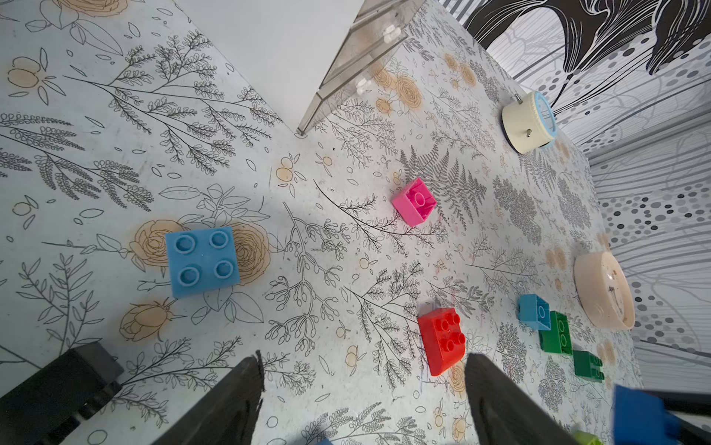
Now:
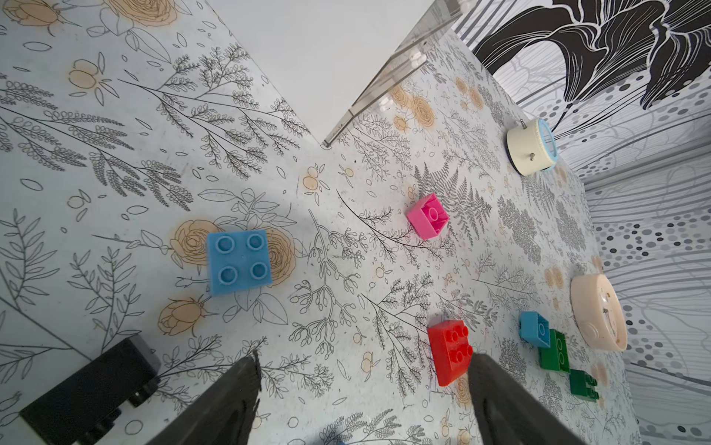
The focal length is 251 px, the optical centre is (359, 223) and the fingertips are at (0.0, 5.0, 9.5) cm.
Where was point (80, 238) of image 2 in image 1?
[29, 246]
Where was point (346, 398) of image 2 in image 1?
[329, 394]
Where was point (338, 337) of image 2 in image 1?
[319, 332]
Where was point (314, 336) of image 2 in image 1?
[293, 332]
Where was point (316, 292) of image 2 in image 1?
[294, 287]
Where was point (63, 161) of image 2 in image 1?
[6, 166]
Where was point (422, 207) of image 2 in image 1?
[407, 192]
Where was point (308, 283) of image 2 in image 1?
[284, 278]
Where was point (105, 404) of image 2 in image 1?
[58, 416]
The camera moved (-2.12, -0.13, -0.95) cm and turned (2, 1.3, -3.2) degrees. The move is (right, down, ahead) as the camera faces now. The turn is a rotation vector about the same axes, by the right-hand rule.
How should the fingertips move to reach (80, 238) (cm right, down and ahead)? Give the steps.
Same point in image 1: (29, 246)
Lens distortion: small
Corrected for the turn = (29, 246) rotated by (-2, -1.3, 3.2) degrees = (11, 236)
Disparity in x = 11 - 80 = -69 px
Pixels from centre = 11 - 359 = -348 px
Depth = (focal length * move right - pixels from centre * move ahead) / disparity = (251 * (-2.12) - (-348) * (-0.95)) / (-69) = (-532.12 - 330.6) / (-69) = -862.72 / (-69) = 12.5 cm
Right of the camera = (x - centre x) * depth / focal length = (80 - 359) * 12.5 / 251 = -13.9 cm
Down from the camera = (y - centre y) * depth / focal length = (238 - 223) * 12.5 / 251 = 0.7 cm
From the fingertips = (right, down, depth) - fingertips = (-13.9, 0.7, 12.5) - (0.0, 5.0, 9.5) = (-13.9, -4.3, 3.0) cm
Would the fingertips close on that exact spot? no
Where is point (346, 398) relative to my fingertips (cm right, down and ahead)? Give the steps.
Same point in image 1: (329, 394)
Lens distortion: small
Corrected for the turn = (329, 394) rotated by (-2, -1.3, 3.2) degrees = (312, 406)
Disparity in x = 312 - 346 = -34 px
Pixels from centre = 312 - 359 = -47 px
Depth = (focal length * move right - pixels from centre * move ahead) / disparity = (251 * (-2.12) - (-47) * (-0.95)) / (-34) = (-532.12 - 44.65) / (-34) = -576.77 / (-34) = 17.0 cm
Right of the camera ~ -0.9 cm
Down from the camera ~ 11.1 cm
From the fingertips = (right, down, depth) - fingertips = (-0.9, 11.1, 17.0) - (0.0, 5.0, 9.5) = (-0.9, 6.1, 7.5) cm
Would the fingertips close on that exact spot? no
